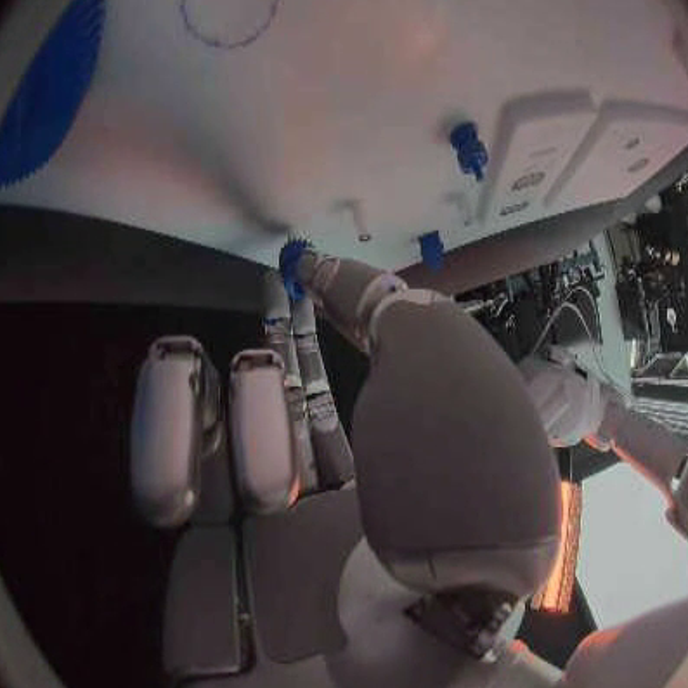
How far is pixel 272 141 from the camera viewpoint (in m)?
0.075

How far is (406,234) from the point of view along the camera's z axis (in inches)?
7.28

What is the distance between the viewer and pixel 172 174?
0.225ft

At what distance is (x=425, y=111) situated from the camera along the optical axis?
0.245ft

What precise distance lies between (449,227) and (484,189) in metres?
0.055

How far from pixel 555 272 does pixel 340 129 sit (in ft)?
2.888

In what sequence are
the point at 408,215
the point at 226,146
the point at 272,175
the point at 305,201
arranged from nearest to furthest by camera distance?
the point at 226,146
the point at 272,175
the point at 305,201
the point at 408,215

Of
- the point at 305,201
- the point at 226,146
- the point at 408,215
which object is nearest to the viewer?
the point at 226,146

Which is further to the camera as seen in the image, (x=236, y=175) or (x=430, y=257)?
(x=430, y=257)

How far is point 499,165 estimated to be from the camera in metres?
0.101

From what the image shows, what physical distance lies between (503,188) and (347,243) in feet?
0.391

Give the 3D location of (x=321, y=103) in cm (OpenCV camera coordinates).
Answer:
(-0.9, -6.8, 6.6)

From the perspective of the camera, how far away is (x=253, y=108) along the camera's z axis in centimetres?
6.0

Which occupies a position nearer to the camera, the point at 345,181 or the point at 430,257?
the point at 345,181

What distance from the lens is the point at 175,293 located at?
0.168 meters

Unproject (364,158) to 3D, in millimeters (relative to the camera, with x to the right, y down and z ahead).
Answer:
(9, -70, 97)

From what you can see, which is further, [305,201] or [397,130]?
[305,201]

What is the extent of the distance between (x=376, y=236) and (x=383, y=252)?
0.035m

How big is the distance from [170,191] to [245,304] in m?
0.165

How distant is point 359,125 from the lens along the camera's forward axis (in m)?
0.078

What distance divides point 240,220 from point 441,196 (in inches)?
4.98

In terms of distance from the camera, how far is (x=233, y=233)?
0.391 ft

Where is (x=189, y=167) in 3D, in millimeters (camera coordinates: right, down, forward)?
(-61, -55, 70)
